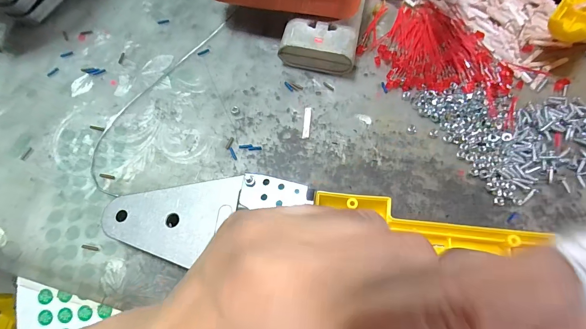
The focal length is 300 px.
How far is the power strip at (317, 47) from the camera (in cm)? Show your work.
Edges: (281, 40), (355, 52)
Physical size ≈ 6.4 cm
Size in pixels = √((355 - 281)² + (52 - 40)²) = 75 px
Depth = focal length · physical size / size in pixels = 300 · 6.4 / 75 = 25.6 cm
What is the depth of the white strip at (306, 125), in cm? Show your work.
Edges: (308, 107), (305, 138)
Physical size ≈ 2.6 cm
Size in pixels = √((308 - 305)² + (138 - 107)²) = 31 px
Depth = focal length · physical size / size in pixels = 300 · 2.6 / 31 = 25.2 cm
